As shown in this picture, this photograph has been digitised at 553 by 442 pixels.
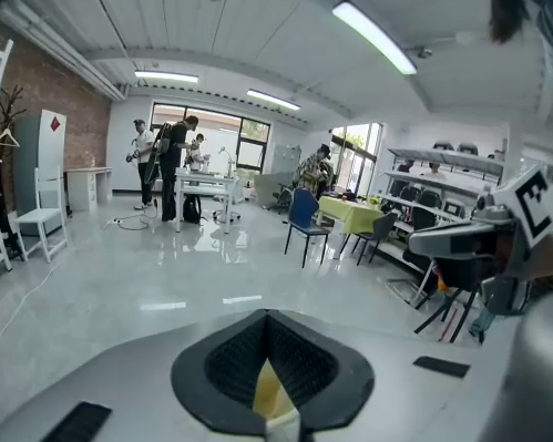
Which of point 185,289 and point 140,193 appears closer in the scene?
point 185,289

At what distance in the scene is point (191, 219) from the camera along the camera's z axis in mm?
2457

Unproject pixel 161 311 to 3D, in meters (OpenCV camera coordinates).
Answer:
(-0.749, 0.592, 0.857)

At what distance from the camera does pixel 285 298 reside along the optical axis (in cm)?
130.3

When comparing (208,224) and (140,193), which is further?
(140,193)

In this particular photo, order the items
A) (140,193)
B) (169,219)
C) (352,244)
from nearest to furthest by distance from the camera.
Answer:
(169,219)
(352,244)
(140,193)

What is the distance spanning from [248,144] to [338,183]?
3.848 meters

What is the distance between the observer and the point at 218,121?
4.264m

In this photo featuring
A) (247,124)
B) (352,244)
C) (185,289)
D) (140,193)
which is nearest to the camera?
(185,289)

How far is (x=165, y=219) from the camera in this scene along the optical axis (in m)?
2.224

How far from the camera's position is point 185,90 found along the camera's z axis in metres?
3.335

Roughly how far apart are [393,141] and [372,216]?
7368 millimetres

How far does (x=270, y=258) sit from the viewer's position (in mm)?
1917

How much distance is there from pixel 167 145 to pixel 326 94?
3249mm

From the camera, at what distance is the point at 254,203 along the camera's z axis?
500.5 centimetres

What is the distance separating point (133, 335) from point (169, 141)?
7.412 ft

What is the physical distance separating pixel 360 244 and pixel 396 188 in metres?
1.312

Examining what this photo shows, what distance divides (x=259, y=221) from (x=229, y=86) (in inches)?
129.02

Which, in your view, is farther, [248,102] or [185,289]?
[248,102]

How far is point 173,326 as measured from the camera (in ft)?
2.587

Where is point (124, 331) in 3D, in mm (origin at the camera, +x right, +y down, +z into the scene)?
(-866, 632, 621)

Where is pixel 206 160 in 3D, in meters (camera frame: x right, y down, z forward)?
(-1.054, -0.948, 2.363)

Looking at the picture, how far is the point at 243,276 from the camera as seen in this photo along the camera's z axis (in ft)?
4.836
